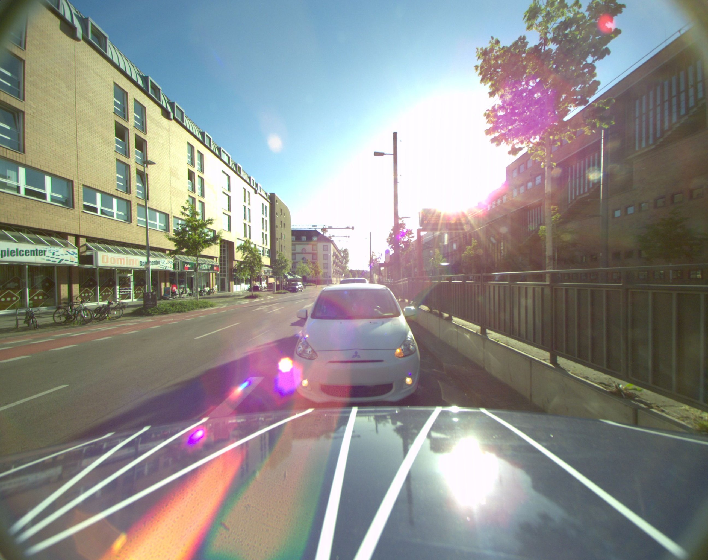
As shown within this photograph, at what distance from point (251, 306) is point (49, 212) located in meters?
12.0

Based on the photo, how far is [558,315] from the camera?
94.5 inches

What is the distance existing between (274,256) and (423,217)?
4729 cm

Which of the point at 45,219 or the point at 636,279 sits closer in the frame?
the point at 45,219

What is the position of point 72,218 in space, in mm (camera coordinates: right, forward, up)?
(-17359, 15264, 3922)

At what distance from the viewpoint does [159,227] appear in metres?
23.2

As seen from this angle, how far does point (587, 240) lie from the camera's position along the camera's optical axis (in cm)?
2900

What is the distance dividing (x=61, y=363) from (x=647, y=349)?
9728mm

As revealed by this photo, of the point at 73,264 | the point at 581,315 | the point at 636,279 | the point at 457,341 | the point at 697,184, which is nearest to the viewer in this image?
the point at 581,315

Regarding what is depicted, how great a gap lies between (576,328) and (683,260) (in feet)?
102

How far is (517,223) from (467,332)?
156 feet

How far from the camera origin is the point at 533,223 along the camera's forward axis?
130ft

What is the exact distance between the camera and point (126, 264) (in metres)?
18.3

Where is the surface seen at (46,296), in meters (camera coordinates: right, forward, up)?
(-18.21, 14.63, -0.81)

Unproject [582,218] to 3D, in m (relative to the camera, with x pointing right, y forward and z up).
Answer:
(30.75, 33.62, 8.73)

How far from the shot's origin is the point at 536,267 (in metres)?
38.1

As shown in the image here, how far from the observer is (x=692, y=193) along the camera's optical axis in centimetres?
2058

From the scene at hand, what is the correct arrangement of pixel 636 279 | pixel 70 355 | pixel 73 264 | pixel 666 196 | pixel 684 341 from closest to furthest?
pixel 684 341 < pixel 70 355 < pixel 73 264 < pixel 666 196 < pixel 636 279

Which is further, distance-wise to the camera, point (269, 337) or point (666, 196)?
point (666, 196)

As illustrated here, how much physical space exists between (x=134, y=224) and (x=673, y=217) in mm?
41522

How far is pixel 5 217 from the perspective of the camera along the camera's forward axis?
487 inches

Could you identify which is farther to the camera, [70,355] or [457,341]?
[70,355]

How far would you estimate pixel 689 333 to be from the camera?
4.90 feet
